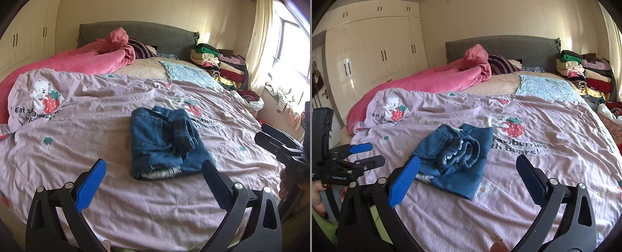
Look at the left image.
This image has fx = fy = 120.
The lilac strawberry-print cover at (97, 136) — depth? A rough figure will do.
Its depth is about 0.28 m.
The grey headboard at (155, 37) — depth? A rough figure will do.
Its depth is about 1.56 m.
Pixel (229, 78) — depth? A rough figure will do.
Its depth is about 1.49 m.
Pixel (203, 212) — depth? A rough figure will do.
Its depth is about 0.18 m.
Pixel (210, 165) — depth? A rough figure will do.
Its depth is about 0.09 m.
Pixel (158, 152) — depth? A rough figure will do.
Its depth is about 0.22 m.
